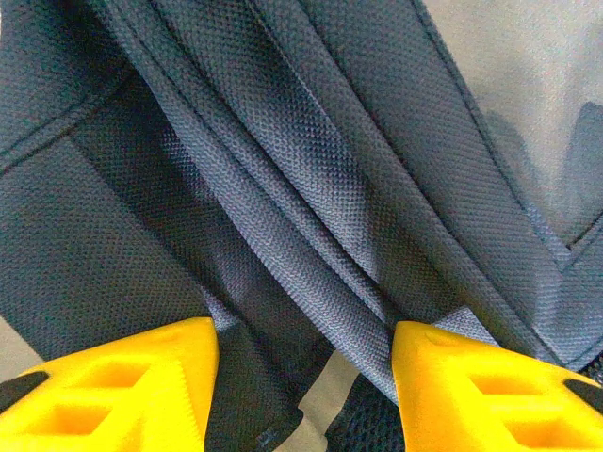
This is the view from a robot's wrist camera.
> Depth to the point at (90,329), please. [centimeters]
8.3cm
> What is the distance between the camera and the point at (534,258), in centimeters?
9.0cm
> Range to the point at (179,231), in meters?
0.093m
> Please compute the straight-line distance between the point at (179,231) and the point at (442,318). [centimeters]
7.0cm
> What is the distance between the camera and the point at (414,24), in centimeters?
7.3cm
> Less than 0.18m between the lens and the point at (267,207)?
yep
